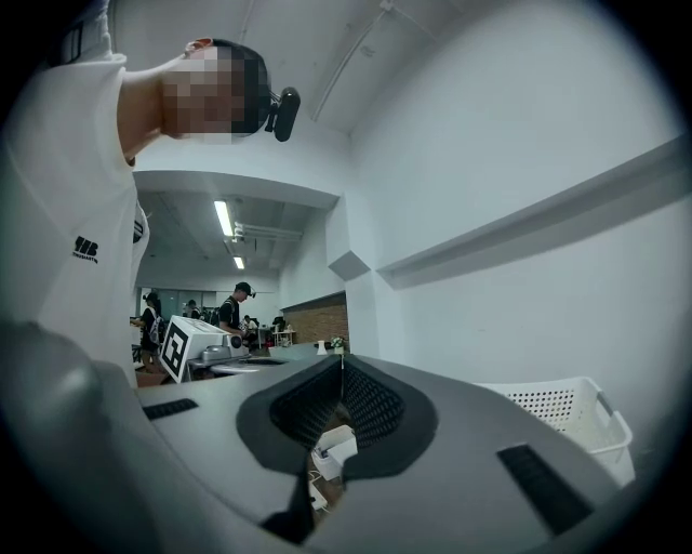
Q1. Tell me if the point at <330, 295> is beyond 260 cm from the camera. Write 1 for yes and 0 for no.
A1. 0

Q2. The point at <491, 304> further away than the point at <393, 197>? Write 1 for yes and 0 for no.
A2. 0

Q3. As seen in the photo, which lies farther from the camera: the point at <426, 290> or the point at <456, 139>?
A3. The point at <426, 290>

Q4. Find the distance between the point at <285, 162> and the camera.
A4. 112.7 cm

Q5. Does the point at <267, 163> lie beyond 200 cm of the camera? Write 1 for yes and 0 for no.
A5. 0

